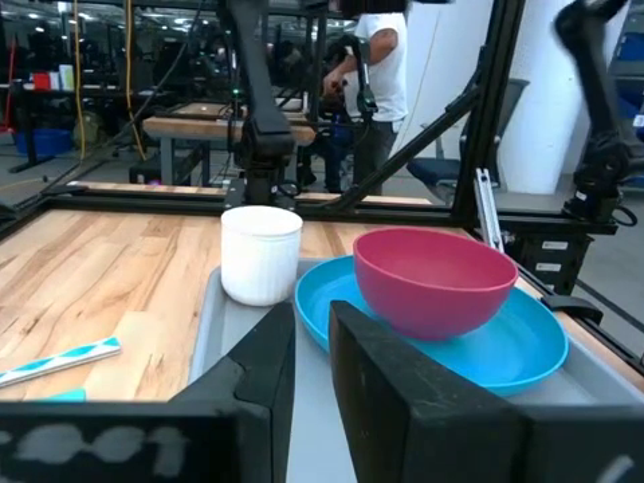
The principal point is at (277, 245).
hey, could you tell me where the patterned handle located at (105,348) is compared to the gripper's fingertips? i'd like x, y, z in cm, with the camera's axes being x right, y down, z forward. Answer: (-16.0, 7.0, 26.7)
